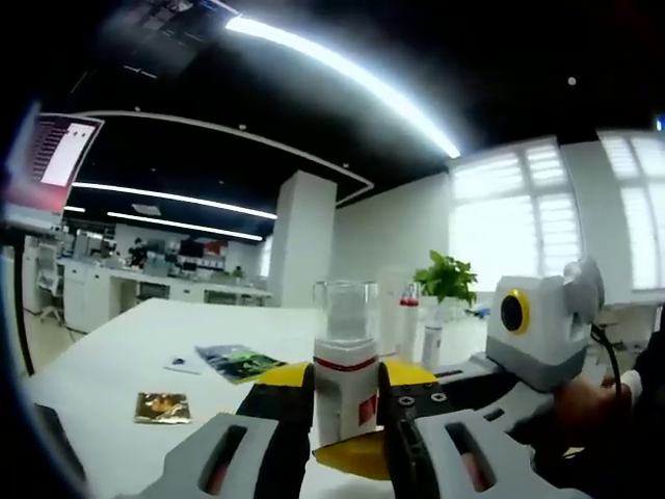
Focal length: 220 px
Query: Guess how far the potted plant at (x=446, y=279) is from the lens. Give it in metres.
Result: Roughly 1.01 metres.
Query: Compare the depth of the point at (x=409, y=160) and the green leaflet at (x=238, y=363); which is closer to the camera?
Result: The green leaflet at (x=238, y=363).
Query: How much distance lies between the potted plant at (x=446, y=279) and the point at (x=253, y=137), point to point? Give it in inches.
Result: Roughly 103 inches.
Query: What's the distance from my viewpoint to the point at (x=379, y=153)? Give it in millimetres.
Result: Roughly 2828 millimetres.
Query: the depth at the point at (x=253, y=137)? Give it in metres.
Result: Roughly 2.25 metres.
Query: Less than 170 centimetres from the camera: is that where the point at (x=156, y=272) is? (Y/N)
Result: N.
